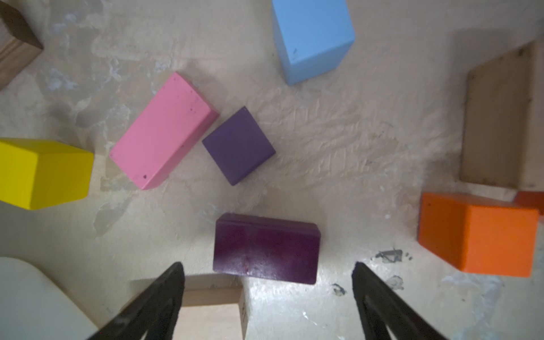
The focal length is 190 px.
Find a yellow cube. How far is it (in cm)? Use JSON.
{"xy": [44, 173], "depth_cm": 10.3}
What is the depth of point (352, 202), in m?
0.118
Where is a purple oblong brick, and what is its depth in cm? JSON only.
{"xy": [266, 248], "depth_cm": 11.0}
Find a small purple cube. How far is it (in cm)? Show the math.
Location: (238, 146)
Endpoints: (222, 123), (254, 169)
Apparent size = √((254 - 222)² + (169 - 123)²) = 56 px
Actual size ≈ 2.9 cm
Distance from the camera = focal length × actual size / apparent size = 190 × 2.9 / 56 = 9.8 cm
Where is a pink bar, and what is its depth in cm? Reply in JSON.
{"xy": [163, 132], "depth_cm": 10.9}
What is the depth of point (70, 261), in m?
0.135
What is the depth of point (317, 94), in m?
0.116
